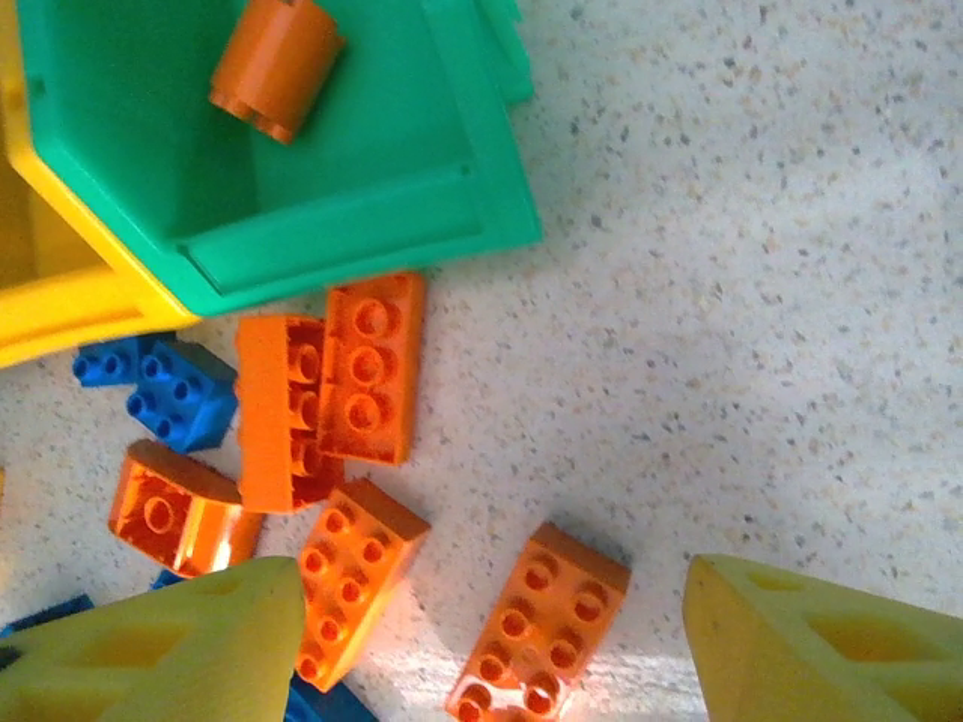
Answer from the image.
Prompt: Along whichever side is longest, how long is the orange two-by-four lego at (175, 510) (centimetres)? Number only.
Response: 5.7

